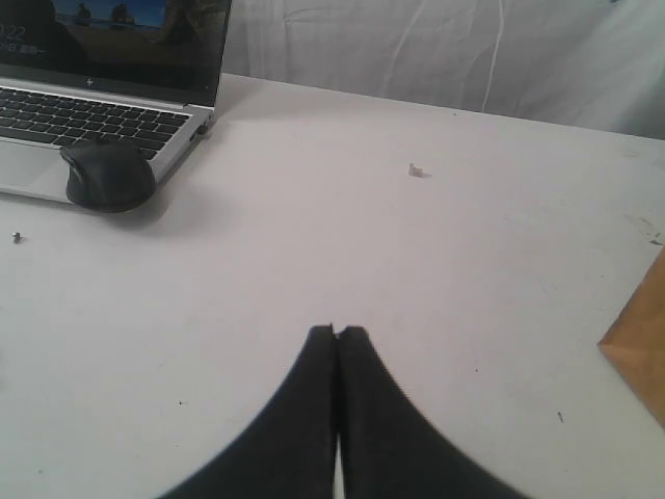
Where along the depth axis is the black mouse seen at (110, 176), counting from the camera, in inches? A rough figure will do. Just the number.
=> 17
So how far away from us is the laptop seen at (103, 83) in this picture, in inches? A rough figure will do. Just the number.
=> 24
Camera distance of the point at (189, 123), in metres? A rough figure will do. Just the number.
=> 0.56
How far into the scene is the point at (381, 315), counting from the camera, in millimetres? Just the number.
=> 382
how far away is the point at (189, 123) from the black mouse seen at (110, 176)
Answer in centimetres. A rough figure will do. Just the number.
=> 16
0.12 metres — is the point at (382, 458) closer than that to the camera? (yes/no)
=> Yes
